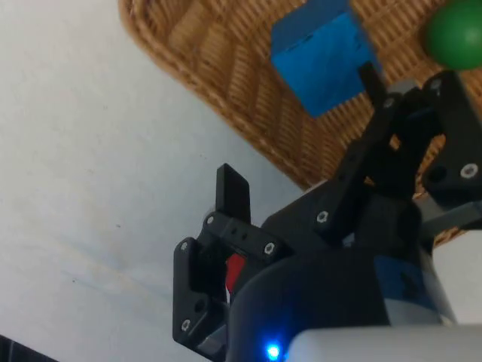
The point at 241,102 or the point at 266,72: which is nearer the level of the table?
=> The point at 266,72
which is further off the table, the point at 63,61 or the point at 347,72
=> The point at 347,72
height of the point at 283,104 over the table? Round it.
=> About 3 cm
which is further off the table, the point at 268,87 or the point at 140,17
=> The point at 140,17
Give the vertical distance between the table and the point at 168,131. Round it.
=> About 0 cm
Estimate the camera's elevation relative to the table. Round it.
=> About 32 cm
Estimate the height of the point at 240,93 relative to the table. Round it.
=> About 5 cm
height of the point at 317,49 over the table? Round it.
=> About 7 cm
